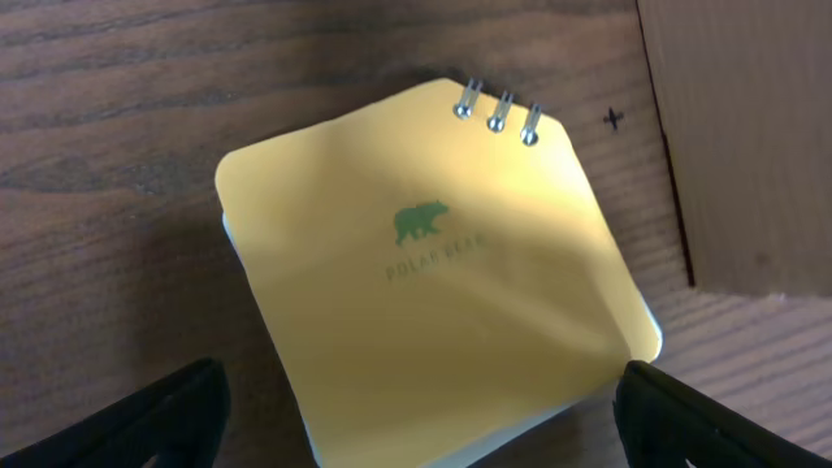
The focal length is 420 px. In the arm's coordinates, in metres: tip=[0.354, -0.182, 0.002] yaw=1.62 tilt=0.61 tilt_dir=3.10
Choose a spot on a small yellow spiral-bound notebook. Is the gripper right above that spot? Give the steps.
Small yellow spiral-bound notebook: at (455, 311)
Spot straight below the gripper: (412, 377)
Error right in the picture ≈ 0.011 m
Error up in the picture ≈ 0.016 m
Picture right, in the arm's axes = (cos(yaw), sin(yaw)) = (cos(1.62), sin(1.62)) = (-0.049, 0.999)
Picture up, in the arm's axes = (-sin(yaw), cos(yaw)) = (-0.999, -0.049)
Move = error right × picture right + error up × picture up = 0.011 × (-0.049, 0.999) + 0.016 × (-0.999, -0.049) = (-0.017, 0.010) m
New position = tip + move = (0.354, -0.182) + (-0.017, 0.010) = (0.337, -0.172) m
Distance to move = √((-0.017)² + 0.010²) = 0.01972 m
Lined up (within 0.02 m)? 0.01972 < 0.02, so yes
